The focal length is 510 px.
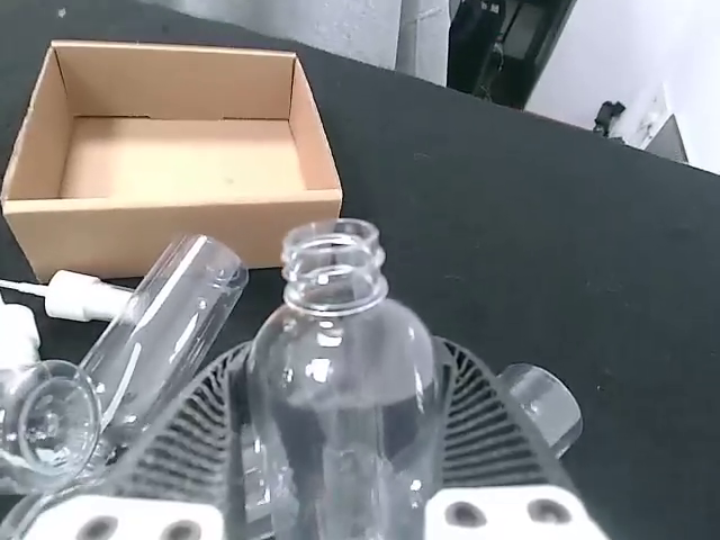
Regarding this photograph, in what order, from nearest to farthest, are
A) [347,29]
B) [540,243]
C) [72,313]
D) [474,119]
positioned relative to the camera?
[72,313], [540,243], [474,119], [347,29]

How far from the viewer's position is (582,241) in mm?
330

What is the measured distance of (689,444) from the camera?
9.80 inches

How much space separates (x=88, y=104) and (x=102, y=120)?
0.047 ft

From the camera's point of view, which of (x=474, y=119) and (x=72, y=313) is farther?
(x=474, y=119)

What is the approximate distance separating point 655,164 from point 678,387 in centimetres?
19.8

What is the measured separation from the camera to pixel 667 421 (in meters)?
0.256

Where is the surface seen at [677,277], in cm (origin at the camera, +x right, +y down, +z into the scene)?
(20.1, 0.7, 31.7)

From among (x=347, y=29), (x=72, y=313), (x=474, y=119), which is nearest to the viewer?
(x=72, y=313)

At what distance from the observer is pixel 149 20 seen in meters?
0.462

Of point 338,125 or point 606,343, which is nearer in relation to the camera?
point 606,343

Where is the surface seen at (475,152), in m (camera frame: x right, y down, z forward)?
(0.091, -0.085, 0.382)

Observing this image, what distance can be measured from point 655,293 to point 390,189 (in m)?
0.175

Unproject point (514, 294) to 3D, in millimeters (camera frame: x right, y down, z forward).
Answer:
(94, 17, 298)

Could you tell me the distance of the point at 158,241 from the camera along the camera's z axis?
0.277 m

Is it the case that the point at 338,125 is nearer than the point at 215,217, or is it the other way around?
the point at 215,217

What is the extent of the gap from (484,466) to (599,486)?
18.4 cm

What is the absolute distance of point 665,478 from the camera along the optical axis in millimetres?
239

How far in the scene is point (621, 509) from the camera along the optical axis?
22.8cm

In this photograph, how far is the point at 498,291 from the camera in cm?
29.8

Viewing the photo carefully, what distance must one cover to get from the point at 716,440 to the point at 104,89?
0.433 metres

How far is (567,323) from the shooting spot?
0.288 m

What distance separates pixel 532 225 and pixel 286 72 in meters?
0.206
